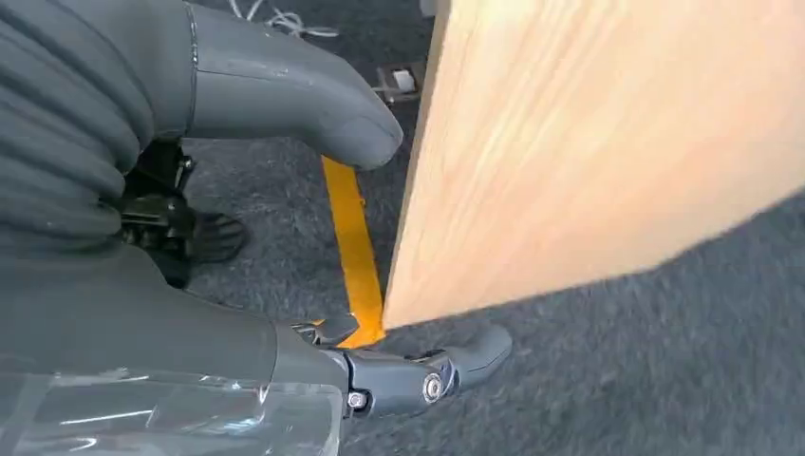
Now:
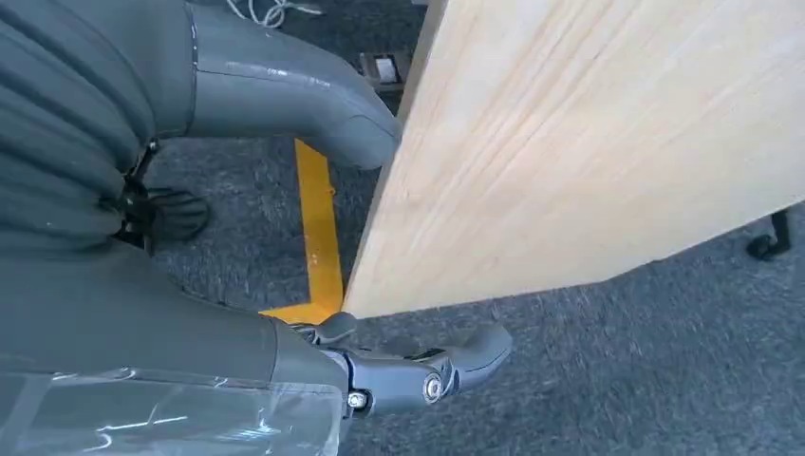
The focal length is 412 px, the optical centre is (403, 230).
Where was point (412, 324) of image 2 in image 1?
[455, 327]
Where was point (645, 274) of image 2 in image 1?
[696, 257]
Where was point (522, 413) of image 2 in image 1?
[581, 412]
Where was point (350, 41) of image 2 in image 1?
[368, 57]
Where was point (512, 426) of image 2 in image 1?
[571, 426]
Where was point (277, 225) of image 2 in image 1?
[311, 239]
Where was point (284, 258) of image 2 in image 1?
[321, 271]
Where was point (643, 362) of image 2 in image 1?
[706, 350]
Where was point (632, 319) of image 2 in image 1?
[688, 305]
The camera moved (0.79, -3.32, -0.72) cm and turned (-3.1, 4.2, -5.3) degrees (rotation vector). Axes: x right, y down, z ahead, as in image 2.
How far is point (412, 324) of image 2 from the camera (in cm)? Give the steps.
In image 1: (455, 327)
Lens distortion: small
Without the rotation = (455, 327) rotated by (3.1, -4.2, 5.3) degrees = (416, 306)
Disparity in y = 306 - 324 = -18 px
Pixels from centre = 306 - 230 = 76 px
Depth = (focal length * move down - pixels from centre * move ahead) / disparity = (412 * (-3.32) - 76 * (-0.72)) / (-18) = (-1367.84 - (-54.72)) / (-18) = -1313.12 / (-18) = 73.0 cm
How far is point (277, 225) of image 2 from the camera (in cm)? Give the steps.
In image 1: (311, 239)
Lens distortion: small
Without the rotation = (311, 239) rotated by (3.1, -4.2, 5.3) degrees = (279, 207)
Disparity in y = 207 - 225 = -18 px
Pixels from centre = 207 - 230 = -23 px
Depth = (focal length * move down - pixels from centre * move ahead) / disparity = (412 * (-3.32) - (-23) * (-0.72)) / (-18) = (-1367.84 - 16.56) / (-18) = -1384.4 / (-18) = 76.9 cm
